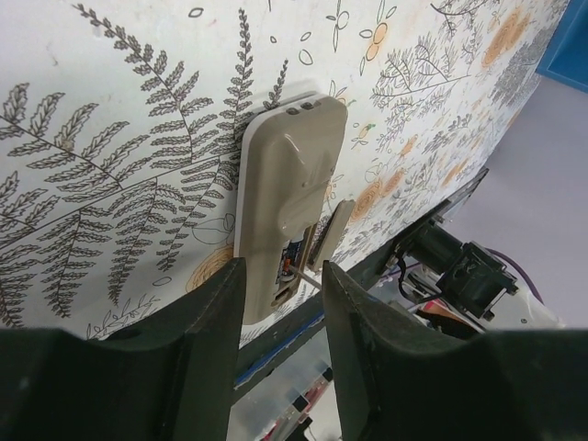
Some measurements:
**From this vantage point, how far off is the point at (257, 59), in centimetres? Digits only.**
11.5

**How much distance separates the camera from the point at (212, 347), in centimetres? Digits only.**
8.5

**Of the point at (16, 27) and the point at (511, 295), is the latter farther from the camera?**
Yes

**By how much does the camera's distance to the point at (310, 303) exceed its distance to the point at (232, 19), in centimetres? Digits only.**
26.4

